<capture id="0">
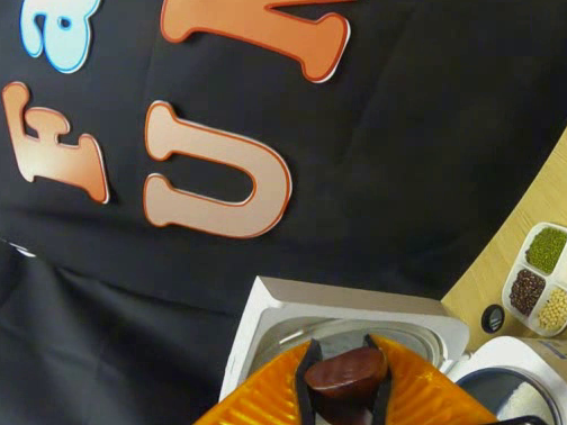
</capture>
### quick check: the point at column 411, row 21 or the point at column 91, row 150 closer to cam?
the point at column 411, row 21

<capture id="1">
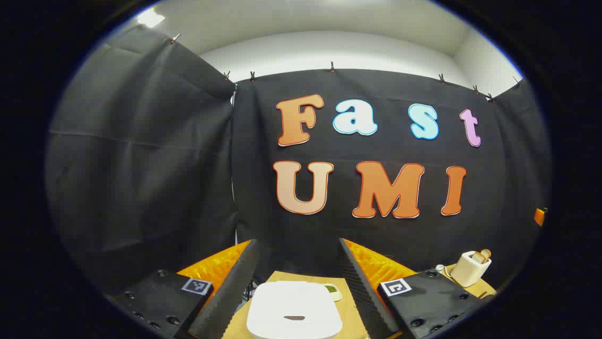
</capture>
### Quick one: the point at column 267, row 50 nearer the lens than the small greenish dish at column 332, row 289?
no

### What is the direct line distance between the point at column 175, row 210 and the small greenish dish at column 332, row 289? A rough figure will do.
around 79 cm

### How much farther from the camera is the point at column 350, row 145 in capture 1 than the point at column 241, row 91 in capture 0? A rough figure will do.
25 cm

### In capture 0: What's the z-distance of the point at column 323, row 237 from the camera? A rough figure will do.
around 76 cm

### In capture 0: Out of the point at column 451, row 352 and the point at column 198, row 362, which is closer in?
the point at column 451, row 352

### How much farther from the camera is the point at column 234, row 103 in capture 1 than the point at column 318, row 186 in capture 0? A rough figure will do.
32 cm

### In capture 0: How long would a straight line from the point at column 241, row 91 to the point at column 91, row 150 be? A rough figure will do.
around 37 cm

